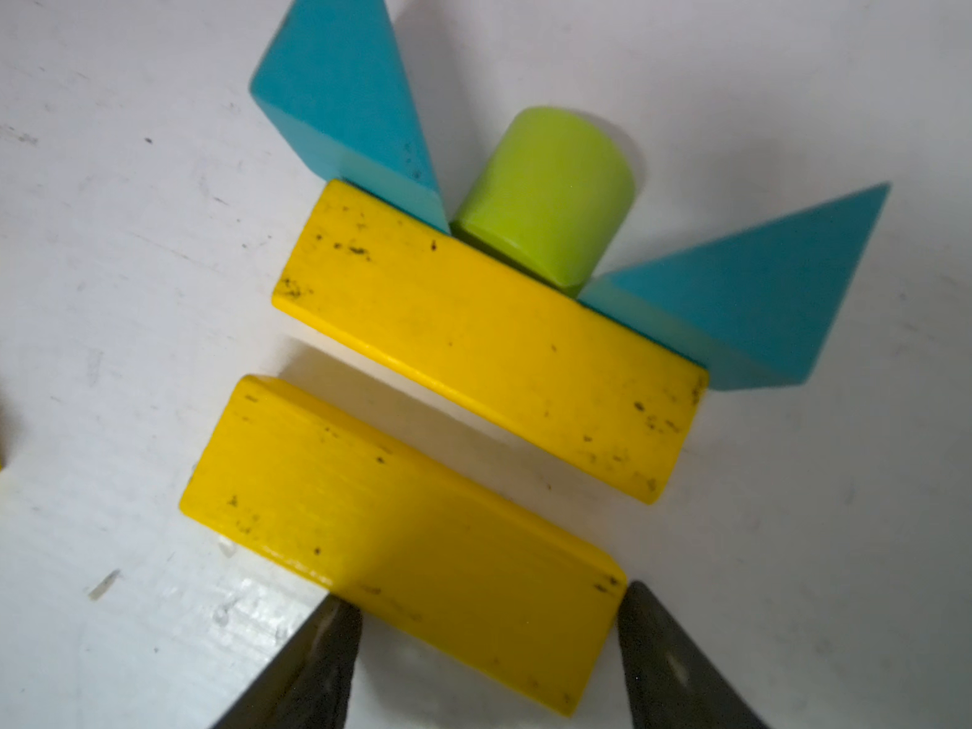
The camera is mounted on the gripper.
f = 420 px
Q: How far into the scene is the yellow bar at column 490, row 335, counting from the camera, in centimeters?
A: 8.8 centimeters
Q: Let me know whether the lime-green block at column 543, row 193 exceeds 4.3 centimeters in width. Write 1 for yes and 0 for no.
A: 0
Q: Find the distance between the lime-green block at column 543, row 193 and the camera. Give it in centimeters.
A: 8.9 centimeters
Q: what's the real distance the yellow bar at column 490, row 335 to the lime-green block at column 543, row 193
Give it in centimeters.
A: 3.0 centimeters
